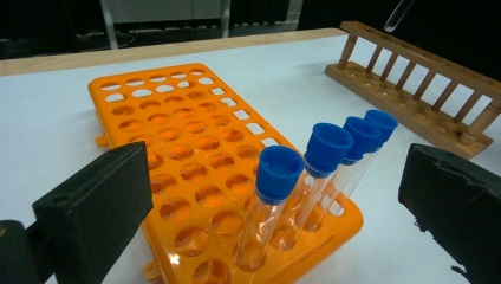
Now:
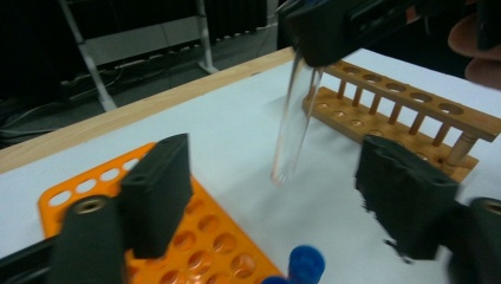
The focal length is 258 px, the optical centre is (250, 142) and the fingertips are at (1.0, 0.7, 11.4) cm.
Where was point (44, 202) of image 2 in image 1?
[95, 86]
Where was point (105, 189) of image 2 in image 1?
[155, 87]
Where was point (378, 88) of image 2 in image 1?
[415, 55]
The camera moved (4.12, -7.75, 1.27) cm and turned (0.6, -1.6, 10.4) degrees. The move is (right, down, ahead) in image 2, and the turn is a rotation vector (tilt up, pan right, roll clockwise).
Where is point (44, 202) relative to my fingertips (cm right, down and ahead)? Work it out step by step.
In image 1: (95, 86)
Lens distortion: small
Corrected for the turn = (95, 86) rotated by (-0.6, 1.6, -10.4) degrees = (98, 117)
Parallax in y = 117 - 202 = -85 px
Pixels from centre = 117 - 142 = -25 px
Depth = (focal length * move down - pixels from centre * move ahead) / parallax = (258 * (-7.75) - (-25) * 1.27) / (-85) = (-1999.5 - (-31.75)) / (-85) = -1967.75 / (-85) = 23.1 cm
Right of the camera ≈ -18.7 cm
Down from the camera ≈ 5.5 cm
From the fingertips = (right, down, depth) - fingertips = (-18.7, 5.5, 23.1) - (1.0, 0.7, 11.4) = (-19.7, 4.8, 11.7) cm
Would the fingertips close on that exact spot? no
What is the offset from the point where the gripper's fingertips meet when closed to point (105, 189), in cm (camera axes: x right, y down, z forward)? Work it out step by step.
In image 1: (155, 87)
Lens distortion: small
Corrected for the turn = (155, 87) rotated by (-0.6, 1.6, -10.4) degrees = (155, 108)
Parallax in y = 108 - 189 = -81 px
Pixels from centre = 108 - 142 = -34 px
Depth = (focal length * move down - pixels from centre * move ahead) / parallax = (258 * (-7.75) - (-34) * 1.27) / (-81) = (-1999.5 - (-43.18)) / (-81) = -1956.32 / (-81) = 24.2 cm
Right of the camera = (x - centre x) * depth / focal length = (105 - 250) * 24.2 / 258 = -13.6 cm
Down from the camera = (y - centre y) * depth / focal length = (189 - 142) * 24.2 / 258 = 4.4 cm
From the fingertips = (right, down, depth) - fingertips = (-13.6, 4.4, 24.2) - (1.0, 0.7, 11.4) = (-14.6, 3.7, 12.8) cm
Would the fingertips close on that exact spot? no
